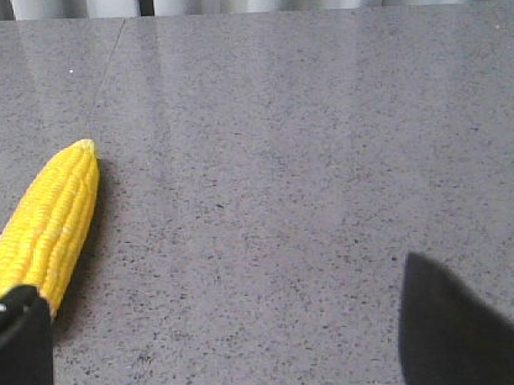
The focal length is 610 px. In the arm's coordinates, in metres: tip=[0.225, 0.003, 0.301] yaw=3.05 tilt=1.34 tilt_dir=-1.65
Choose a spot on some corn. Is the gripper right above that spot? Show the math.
Corn: at (36, 251)
Spot straight below the gripper: below the picture
Error right in the picture ≈ -0.119 m
Error up in the picture ≈ 0.177 m
Picture right, in the arm's axes = (cos(yaw), sin(yaw)) = (cos(3.05), sin(3.05)) = (-0.996, 0.091)
Picture up, in the arm's axes = (-sin(yaw), cos(yaw)) = (-0.091, -0.996)
Move = error right × picture right + error up × picture up = -0.119 × (-0.996, 0.091) + 0.177 × (-0.091, -0.996) = (0.102, -0.187) m
Goal = tip + move = (0.225, 0.003) + (0.102, -0.187) = (0.327, -0.184) m
Distance to move = √(0.102² + (-0.187)²) = 0.213 m
Lined up (within 0.02 m)? 0.213 ≥ 0.02, so no
